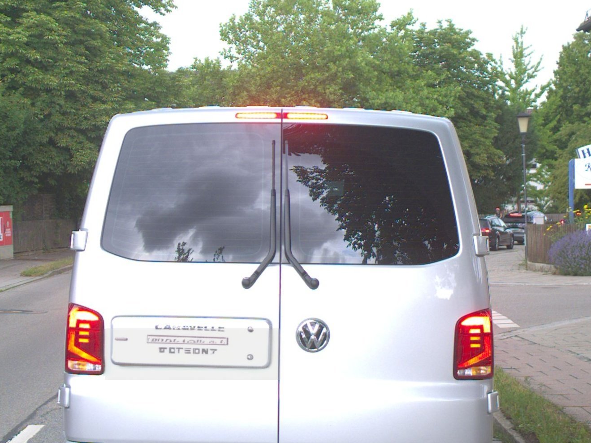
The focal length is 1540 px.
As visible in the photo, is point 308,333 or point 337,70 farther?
point 337,70

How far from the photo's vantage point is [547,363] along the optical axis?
14681 mm

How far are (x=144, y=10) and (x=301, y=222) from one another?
44020 millimetres

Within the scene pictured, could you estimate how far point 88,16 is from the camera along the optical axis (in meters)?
46.4

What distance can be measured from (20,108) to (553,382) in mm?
33529

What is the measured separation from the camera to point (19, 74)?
148 ft

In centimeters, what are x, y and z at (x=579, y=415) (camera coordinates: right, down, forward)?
(201, 137, 1090)

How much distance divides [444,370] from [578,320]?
14.8 m

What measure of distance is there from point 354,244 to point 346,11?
74.0 m

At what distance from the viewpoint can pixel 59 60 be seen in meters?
45.8

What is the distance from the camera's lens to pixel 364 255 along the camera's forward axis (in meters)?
6.05

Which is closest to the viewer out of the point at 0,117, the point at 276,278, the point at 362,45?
the point at 276,278

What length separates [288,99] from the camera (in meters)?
78.7

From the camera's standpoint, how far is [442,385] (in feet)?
20.1

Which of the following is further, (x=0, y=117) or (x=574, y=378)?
(x=0, y=117)

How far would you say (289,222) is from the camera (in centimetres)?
617

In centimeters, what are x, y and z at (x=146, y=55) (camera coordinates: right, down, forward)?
(-534, -592, 5496)

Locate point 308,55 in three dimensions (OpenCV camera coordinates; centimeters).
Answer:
(70, -855, 7985)

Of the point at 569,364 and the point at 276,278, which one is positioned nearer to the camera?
the point at 276,278

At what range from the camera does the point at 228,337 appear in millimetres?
6047

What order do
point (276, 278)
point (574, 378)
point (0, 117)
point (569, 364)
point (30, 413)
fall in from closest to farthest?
point (276, 278), point (30, 413), point (574, 378), point (569, 364), point (0, 117)

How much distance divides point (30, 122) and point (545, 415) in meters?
34.7

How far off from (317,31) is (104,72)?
34.0m
